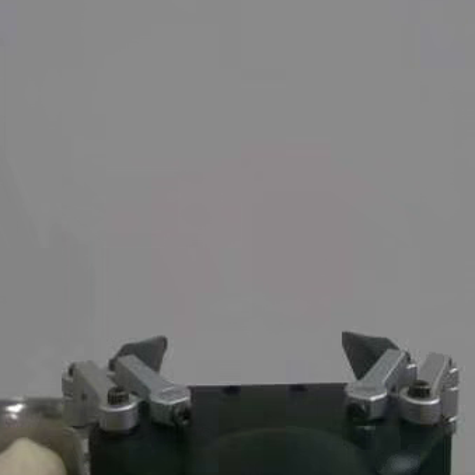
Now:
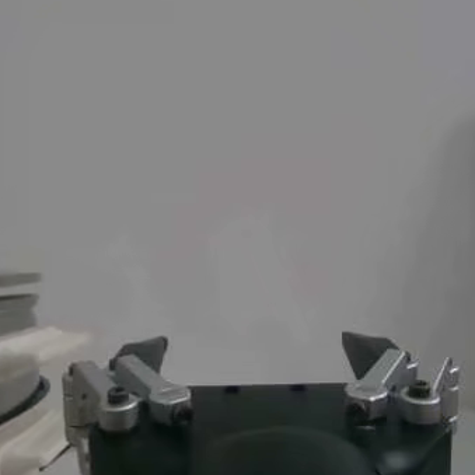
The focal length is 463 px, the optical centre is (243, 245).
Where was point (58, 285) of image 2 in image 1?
[186, 373]
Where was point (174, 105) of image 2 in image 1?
[319, 184]
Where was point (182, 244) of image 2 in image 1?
[320, 344]
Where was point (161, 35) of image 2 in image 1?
[309, 104]
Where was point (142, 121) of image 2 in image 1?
[282, 201]
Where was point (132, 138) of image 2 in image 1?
[271, 220]
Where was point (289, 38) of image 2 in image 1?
[466, 99]
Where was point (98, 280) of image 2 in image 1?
[227, 374]
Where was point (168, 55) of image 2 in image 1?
[316, 126]
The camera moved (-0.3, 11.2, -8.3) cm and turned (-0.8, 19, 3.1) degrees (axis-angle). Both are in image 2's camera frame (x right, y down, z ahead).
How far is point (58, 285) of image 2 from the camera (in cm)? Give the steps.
Match in image 1: (186, 373)
Lens distortion: small
Corrected for the turn = (186, 373) rotated by (0.8, -19, -3.1) degrees = (26, 386)
Shift in y = 386 - 285 = 101 px
Pixels from centre = 386 - 245 = 141 px
Depth = (focal length * move down - pixels from centre * move ahead) / shift = (463 * 11.2 - 141 * (-8.3)) / 101 = (5185.6 - (-1170.3)) / 101 = 6355.9 / 101 = 62.9 cm
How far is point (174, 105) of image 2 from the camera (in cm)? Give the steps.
Match in image 1: (319, 184)
Lens distortion: small
Corrected for the turn = (319, 184) rotated by (0.8, -19, -3.1) degrees = (160, 177)
Shift in y = 177 - 105 = 72 px
Pixels from centre = 177 - 245 = -68 px
Depth = (focal length * move down - pixels from centre * move ahead) / shift = (463 * 11.2 - (-68) * (-8.3)) / 72 = (5185.6 - 564.4) / 72 = 4621.2 / 72 = 64.2 cm
